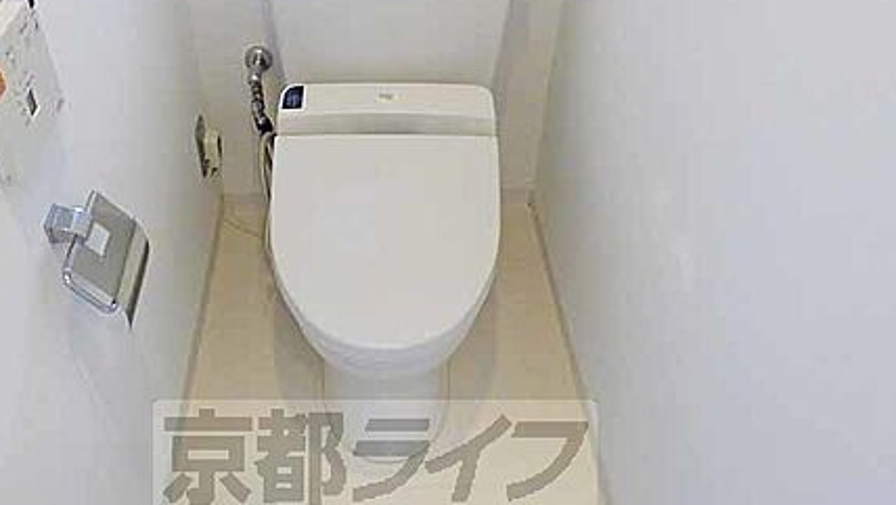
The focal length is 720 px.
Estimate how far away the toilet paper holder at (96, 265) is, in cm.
87.7
